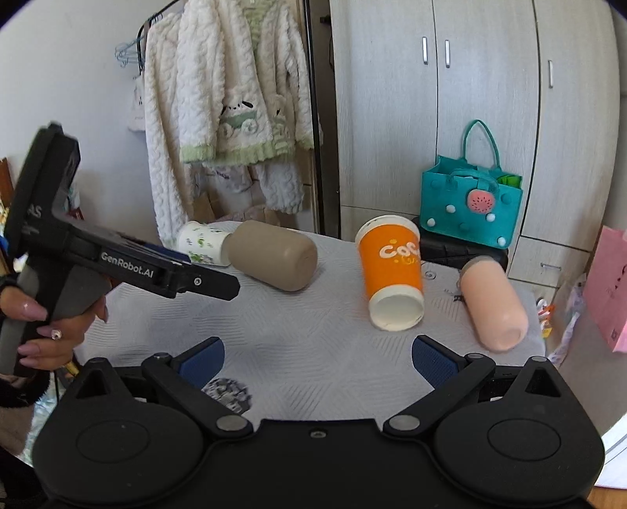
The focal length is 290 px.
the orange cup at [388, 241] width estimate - 0.07 m
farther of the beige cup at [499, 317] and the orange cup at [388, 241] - the orange cup
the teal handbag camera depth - 0.69 m
